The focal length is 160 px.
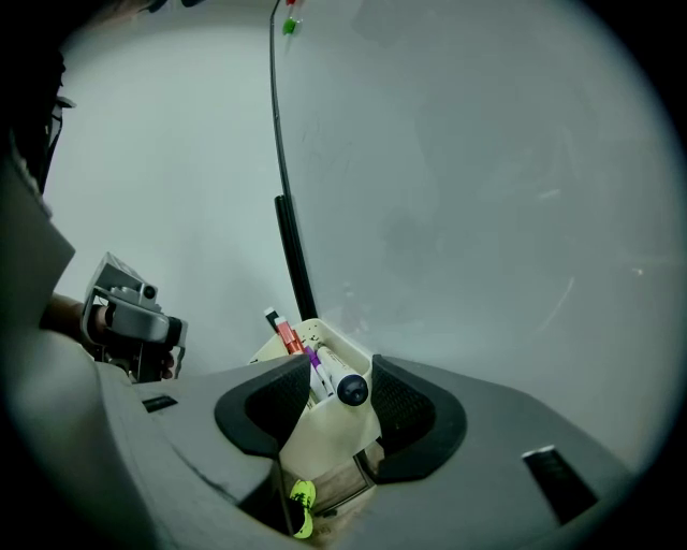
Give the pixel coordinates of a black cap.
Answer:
(352, 390)

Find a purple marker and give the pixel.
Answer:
(313, 360)

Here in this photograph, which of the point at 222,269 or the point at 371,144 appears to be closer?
the point at 371,144

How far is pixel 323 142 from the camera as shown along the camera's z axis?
101 mm

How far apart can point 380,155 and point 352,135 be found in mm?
27

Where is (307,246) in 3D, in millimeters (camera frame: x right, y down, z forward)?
(-40, -31, 178)

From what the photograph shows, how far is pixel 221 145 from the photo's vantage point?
1.440 feet

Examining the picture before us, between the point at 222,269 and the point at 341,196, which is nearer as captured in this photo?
the point at 341,196

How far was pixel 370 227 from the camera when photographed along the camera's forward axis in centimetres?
8.7

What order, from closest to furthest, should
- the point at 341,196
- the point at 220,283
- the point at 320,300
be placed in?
1. the point at 341,196
2. the point at 320,300
3. the point at 220,283

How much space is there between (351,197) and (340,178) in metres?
0.017

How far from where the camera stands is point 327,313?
176mm

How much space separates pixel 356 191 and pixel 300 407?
14.1 centimetres

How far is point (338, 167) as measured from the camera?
0.313ft

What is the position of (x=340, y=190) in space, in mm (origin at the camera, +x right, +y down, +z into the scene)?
(-2, -55, 100)

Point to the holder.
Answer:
(327, 438)

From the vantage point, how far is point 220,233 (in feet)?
1.562

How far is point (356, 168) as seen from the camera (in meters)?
0.082

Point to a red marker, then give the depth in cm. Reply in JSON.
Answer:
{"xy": [286, 334], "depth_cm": 15.6}

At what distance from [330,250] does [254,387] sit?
107mm

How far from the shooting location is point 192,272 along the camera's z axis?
42.8 centimetres
